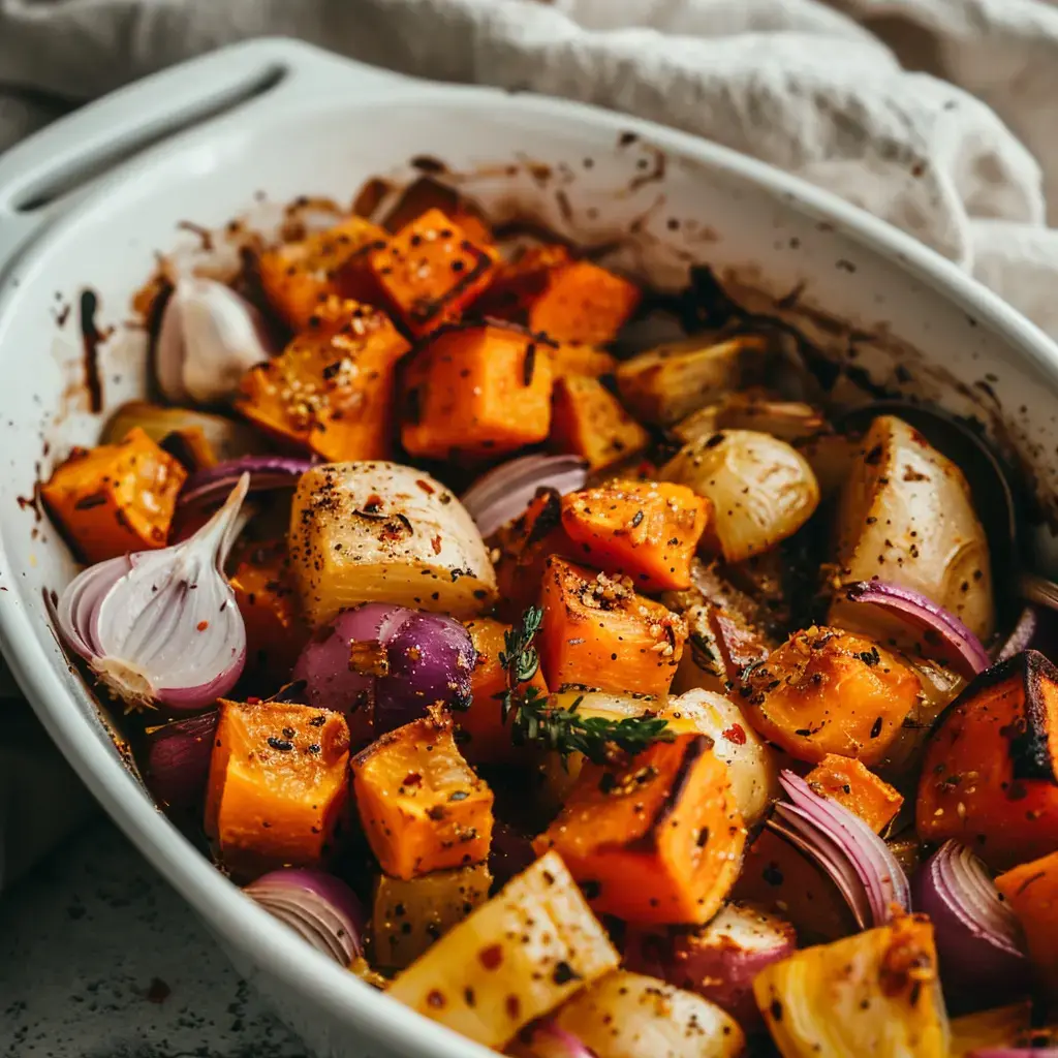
Of the garlic clove and the red onion wedge at pixel (163, 618), the more distant from the viewpoint is the garlic clove.
Of the two, point (871, 511) and the pale root vegetable piece at pixel (510, 959), the farther is point (871, 511).
The range from the camera to the sweet potato cube at pixel (652, 834) is 0.33 m.
Of point (779, 76) and point (736, 514), the one nearer the lens is point (736, 514).
Point (736, 514) and the red onion wedge at pixel (163, 618) are 0.13 m apart.
Seen from the camera, point (950, 349) lies at a depth of 0.44 m.
